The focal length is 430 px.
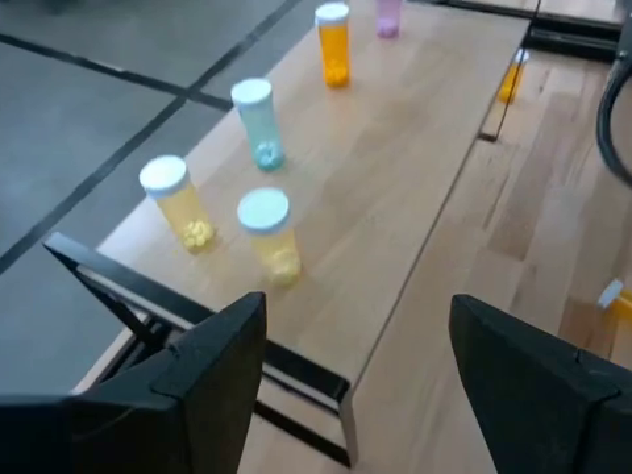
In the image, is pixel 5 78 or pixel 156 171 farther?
pixel 5 78

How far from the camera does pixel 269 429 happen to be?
1.142 feet

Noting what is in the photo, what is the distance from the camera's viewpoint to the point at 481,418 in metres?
0.090

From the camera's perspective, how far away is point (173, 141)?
6.178 ft

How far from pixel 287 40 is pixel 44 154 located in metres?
1.312

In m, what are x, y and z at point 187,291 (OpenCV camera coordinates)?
(-0.078, 0.033, 0.262)

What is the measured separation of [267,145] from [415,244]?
0.412ft

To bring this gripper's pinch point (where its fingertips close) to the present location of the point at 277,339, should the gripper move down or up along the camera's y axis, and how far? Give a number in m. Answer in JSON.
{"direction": "down", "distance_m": 0.037}

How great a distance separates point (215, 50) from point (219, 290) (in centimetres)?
232.6

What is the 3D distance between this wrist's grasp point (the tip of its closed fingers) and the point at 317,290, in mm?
144

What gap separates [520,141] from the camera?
51.2cm

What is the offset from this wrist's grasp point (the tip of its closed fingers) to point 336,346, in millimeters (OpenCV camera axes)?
(-2, 40, 121)

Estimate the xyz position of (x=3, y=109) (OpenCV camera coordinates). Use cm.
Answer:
(-157.3, -63.9, 217.3)

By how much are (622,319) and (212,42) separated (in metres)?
2.424

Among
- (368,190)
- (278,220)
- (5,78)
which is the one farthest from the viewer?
(5,78)

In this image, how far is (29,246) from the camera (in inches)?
63.94

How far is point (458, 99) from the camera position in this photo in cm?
34.3

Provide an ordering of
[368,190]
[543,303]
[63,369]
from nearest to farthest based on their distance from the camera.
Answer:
[368,190]
[543,303]
[63,369]

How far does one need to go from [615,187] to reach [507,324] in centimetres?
47.3

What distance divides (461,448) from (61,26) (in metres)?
3.201

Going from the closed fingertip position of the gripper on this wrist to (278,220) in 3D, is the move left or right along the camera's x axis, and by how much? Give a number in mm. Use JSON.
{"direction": "left", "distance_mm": 31}

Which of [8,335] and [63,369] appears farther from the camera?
[8,335]

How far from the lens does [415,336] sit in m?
0.381

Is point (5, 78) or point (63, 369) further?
point (5, 78)

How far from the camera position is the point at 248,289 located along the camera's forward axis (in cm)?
25.8

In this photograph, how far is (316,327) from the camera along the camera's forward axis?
239 mm

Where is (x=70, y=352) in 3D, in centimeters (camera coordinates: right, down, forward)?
(-77.4, 36.4, 135.4)
